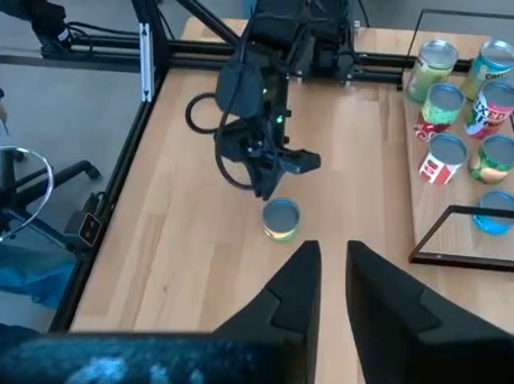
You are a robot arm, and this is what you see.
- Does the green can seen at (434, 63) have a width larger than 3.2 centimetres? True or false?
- true
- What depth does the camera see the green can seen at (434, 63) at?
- about 632 millimetres
